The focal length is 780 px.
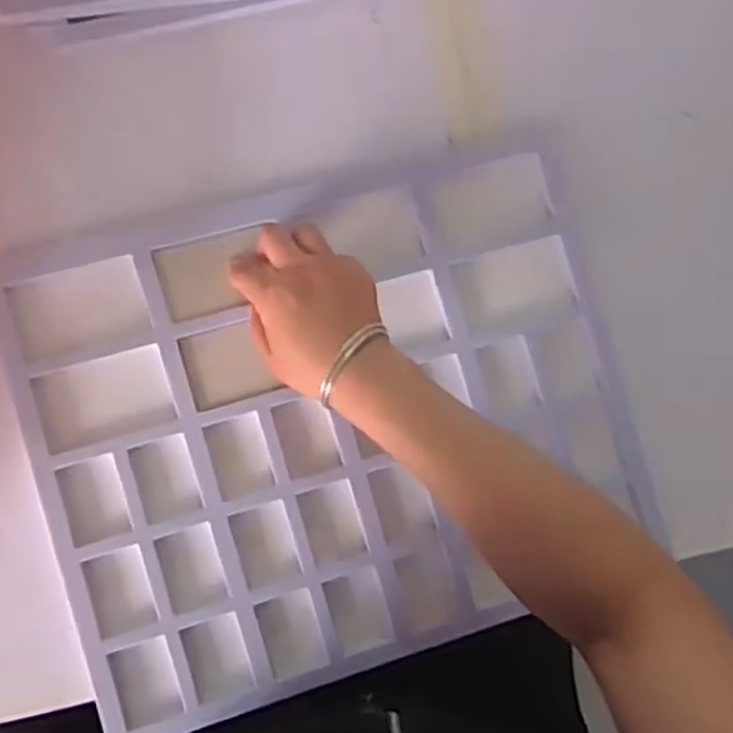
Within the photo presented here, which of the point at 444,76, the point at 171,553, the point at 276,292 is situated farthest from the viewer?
the point at 444,76

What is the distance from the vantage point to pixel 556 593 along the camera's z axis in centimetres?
42.3

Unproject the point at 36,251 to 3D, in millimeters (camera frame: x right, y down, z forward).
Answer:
(-232, -81, 544)

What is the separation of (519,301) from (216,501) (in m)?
0.27

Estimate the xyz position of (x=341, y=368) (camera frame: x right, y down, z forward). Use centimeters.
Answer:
(-1.5, 0.1, 47.5)

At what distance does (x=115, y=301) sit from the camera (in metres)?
0.54

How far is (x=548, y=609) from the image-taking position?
43.2cm

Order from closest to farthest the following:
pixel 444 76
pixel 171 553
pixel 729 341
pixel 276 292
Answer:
pixel 276 292 → pixel 171 553 → pixel 444 76 → pixel 729 341

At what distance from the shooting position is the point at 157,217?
56.3 cm

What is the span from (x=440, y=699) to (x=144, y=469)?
10.23 inches

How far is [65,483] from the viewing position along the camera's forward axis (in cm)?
53.2

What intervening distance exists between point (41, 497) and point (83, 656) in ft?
0.36

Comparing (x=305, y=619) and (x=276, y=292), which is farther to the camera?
(x=305, y=619)

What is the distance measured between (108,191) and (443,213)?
0.825 ft

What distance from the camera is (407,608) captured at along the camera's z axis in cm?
55.6

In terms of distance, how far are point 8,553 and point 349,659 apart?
0.25 metres

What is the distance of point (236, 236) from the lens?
55.7 cm

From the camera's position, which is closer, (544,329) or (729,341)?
(544,329)

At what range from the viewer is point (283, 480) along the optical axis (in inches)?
21.81

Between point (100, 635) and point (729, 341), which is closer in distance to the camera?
point (100, 635)

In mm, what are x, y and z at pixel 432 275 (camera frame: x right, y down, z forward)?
(49, -68, 581)

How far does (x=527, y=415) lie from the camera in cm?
58.7

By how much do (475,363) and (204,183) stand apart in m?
0.24
